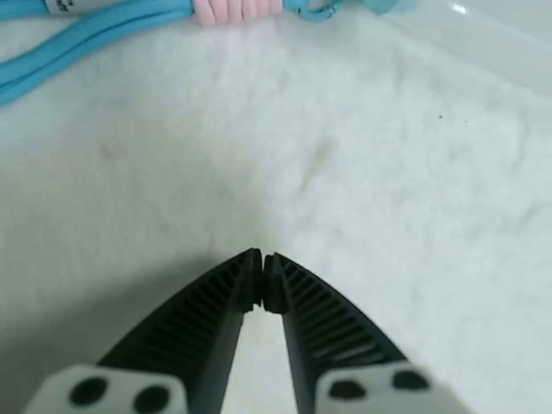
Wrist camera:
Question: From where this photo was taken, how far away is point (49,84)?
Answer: About 14.8 cm from the camera.

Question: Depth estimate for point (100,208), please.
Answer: Its depth is about 14.6 cm.

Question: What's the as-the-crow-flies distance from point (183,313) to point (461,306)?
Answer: Approximately 12.3 cm.

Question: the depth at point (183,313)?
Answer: Depth: 10.2 cm.

